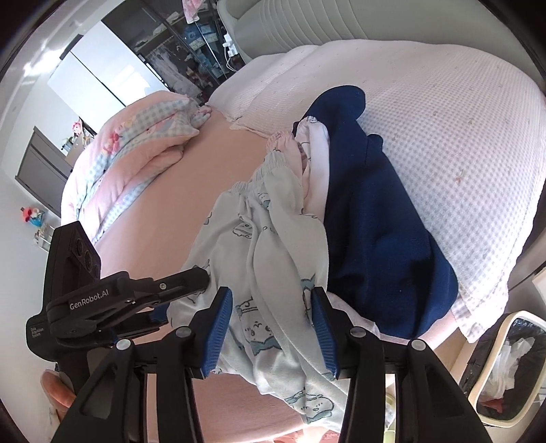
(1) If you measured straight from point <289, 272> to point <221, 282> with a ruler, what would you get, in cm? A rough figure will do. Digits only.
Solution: 6
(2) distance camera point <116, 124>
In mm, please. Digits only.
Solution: 533
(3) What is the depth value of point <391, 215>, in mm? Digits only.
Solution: 129
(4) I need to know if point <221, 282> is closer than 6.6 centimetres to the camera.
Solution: no
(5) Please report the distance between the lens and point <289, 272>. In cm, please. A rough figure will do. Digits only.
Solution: 13
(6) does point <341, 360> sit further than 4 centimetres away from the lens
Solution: yes
